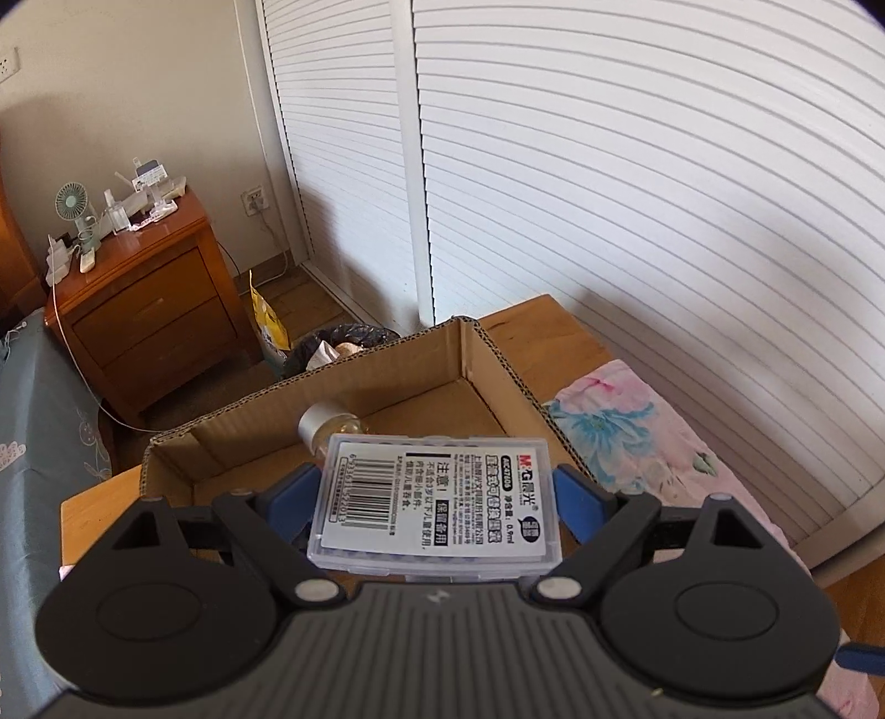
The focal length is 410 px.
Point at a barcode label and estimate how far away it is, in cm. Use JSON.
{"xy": [366, 505], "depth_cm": 13.3}
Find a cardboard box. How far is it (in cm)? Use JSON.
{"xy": [443, 380], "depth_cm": 32.0}
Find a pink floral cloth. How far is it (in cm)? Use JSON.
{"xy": [634, 443], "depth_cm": 28.5}
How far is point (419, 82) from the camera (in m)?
0.483
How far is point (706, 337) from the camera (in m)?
0.360
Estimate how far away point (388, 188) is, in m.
0.761
